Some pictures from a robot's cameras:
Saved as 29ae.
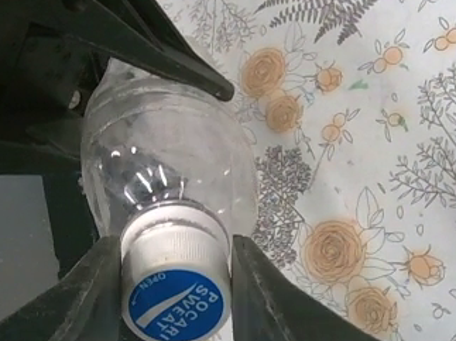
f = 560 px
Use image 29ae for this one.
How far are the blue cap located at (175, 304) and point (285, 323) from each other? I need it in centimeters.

5.7

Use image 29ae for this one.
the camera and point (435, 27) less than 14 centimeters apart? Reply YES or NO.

NO.

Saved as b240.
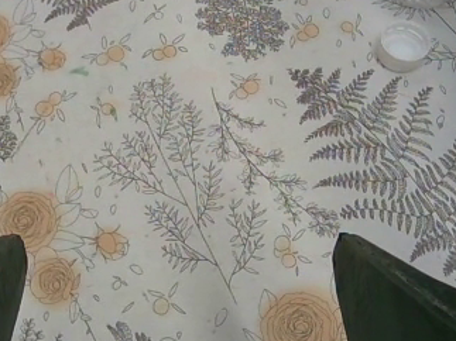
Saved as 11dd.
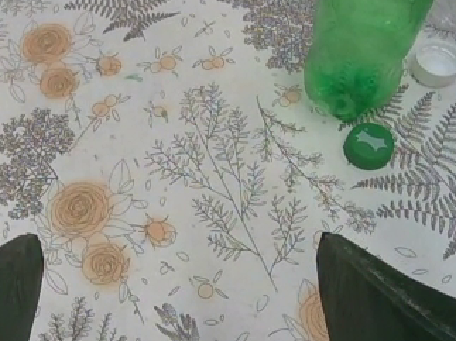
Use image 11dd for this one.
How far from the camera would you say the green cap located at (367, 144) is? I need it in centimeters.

35.7

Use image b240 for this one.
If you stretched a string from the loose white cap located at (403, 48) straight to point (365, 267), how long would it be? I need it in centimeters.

27.1

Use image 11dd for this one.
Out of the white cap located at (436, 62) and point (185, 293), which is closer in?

point (185, 293)

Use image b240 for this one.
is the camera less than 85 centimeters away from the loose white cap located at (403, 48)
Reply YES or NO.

YES.

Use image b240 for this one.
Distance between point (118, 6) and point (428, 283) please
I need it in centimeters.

33.3

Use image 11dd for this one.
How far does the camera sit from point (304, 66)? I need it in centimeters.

40.3

